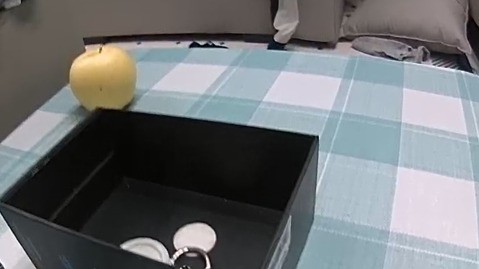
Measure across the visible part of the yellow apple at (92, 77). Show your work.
Real size ≈ 7.4 cm
Edges: (69, 79), (136, 75)
Apparent size = √((136 − 69)² + (79 − 75)²) = 67 px
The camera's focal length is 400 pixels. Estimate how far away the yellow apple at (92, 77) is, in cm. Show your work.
Distance = focal length × real size / apparent size = 400 × 7.4 / 67 = 44.2 cm
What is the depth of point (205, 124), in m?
0.265
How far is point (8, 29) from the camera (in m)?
0.473
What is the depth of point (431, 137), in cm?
32.1
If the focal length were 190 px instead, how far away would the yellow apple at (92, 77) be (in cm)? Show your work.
Distance = focal length × real size / apparent size = 190 × 7.4 / 67 = 21.0 cm
